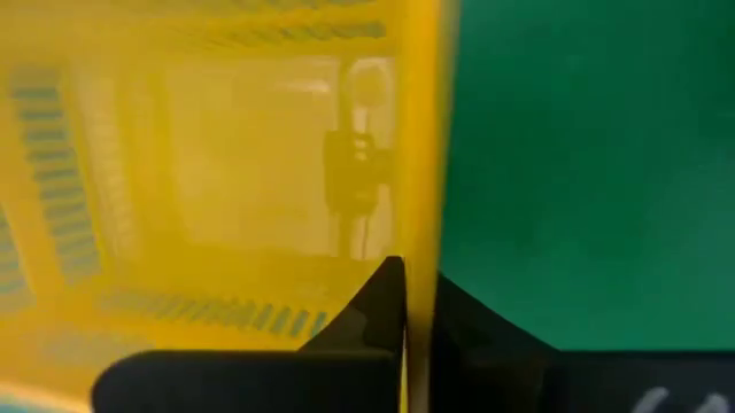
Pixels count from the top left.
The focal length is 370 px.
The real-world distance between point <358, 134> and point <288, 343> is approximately 3.6 inches.
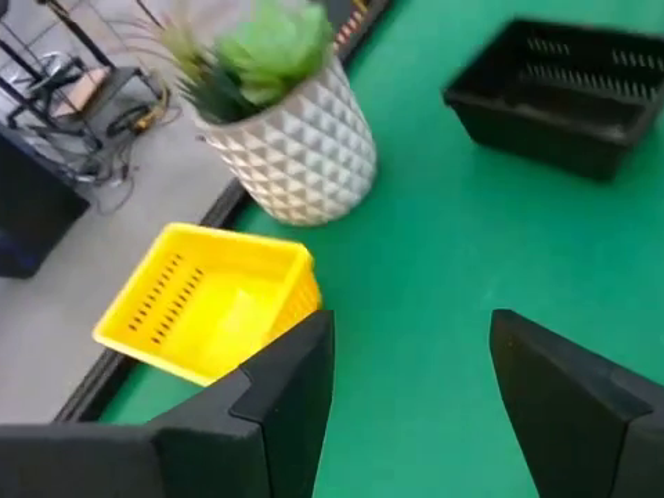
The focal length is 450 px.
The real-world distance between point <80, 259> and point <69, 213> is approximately 12.3 inches.
